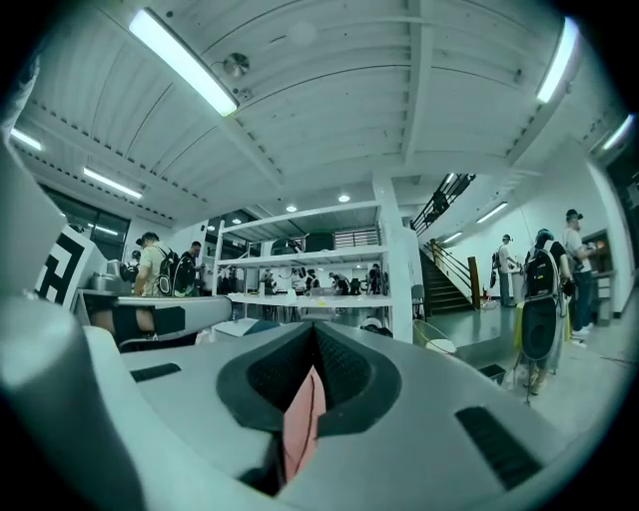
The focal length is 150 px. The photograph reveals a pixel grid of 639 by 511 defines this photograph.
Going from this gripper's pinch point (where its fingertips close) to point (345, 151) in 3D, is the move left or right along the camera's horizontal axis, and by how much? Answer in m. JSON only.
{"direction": "right", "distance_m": 0.367}

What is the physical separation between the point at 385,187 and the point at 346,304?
1.424 meters

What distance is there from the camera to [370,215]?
55.87 inches

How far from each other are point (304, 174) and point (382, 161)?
1.163 metres

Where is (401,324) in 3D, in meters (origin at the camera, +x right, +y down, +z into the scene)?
(0.765, 0.675, 1.200)

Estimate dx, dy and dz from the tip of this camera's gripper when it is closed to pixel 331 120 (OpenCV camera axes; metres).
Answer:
(0.152, -1.466, 1.209)

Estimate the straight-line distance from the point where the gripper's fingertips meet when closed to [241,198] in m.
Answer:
3.033

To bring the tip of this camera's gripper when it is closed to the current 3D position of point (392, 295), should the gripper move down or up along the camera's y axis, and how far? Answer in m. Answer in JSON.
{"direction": "down", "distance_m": 0.360}

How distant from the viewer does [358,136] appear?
150.4 centimetres

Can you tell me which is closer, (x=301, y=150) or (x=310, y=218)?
(x=310, y=218)

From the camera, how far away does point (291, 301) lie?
4.107 ft

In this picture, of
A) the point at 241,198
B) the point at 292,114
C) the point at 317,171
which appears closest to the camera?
the point at 292,114

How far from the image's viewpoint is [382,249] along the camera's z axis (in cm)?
110.9

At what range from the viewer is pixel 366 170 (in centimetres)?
182.5

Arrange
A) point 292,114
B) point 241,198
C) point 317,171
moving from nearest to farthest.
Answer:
point 292,114 < point 317,171 < point 241,198

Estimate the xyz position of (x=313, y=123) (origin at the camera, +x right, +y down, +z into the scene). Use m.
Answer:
(-0.060, -1.401, 1.353)

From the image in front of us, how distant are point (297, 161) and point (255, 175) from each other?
72.8cm

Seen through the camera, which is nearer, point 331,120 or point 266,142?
point 331,120

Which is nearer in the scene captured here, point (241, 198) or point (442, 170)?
point (442, 170)

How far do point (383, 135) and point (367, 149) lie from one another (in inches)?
10.91

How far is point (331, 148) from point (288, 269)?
66.81 inches

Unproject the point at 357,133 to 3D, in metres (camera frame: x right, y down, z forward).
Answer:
(0.461, -1.383, 1.466)

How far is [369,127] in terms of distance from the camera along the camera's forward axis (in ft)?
4.491

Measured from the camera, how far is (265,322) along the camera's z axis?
1276 millimetres

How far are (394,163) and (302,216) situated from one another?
1452 mm

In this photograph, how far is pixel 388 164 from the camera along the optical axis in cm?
172.1

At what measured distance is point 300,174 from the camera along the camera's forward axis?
218.5 cm
